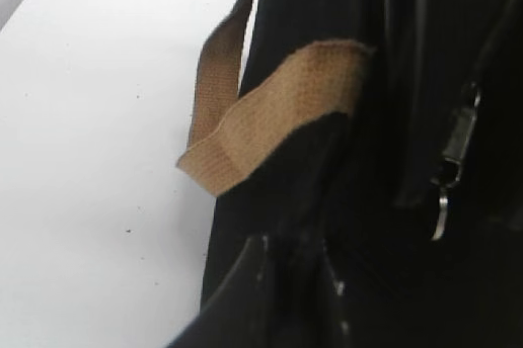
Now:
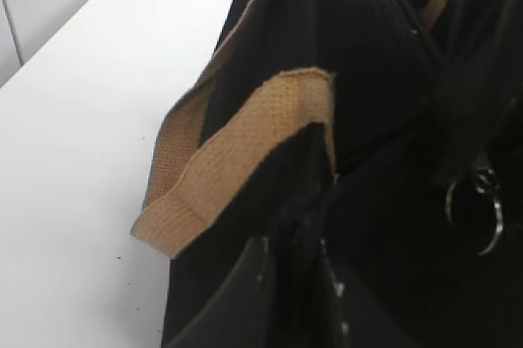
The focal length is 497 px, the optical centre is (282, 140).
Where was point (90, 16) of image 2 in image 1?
out of view
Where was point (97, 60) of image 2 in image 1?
[72, 15]
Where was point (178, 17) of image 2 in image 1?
out of view
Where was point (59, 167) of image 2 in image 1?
[46, 139]
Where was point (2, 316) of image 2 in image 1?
[6, 308]
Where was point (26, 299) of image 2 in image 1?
[30, 287]
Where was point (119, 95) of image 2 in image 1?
[100, 51]
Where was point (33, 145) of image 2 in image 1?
[15, 119]
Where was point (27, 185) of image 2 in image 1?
[15, 164]
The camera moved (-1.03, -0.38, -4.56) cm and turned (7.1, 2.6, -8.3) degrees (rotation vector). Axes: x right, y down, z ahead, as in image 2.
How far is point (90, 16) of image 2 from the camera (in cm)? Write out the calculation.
Same point in image 1: out of view, so can't triangulate
Depth: about 54.5 cm
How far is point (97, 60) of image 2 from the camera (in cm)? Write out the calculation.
Same point in image 1: (72, 15)
Lens distortion: small
With the camera's turn undone = (72, 15) rotated by (-7.1, -2.6, 8.3) degrees = (67, 47)
Parallax in x = 67 - 97 = -30 px
Pixels from centre = 67 - 282 = -215 px
Depth = (focal length * move right - pixels from centre * move ahead) / parallax = (497 * (-1.03) - (-215) * (-4.56)) / (-30) = (-511.91 - 980.4) / (-30) = -1492.31 / (-30) = 49.7 cm
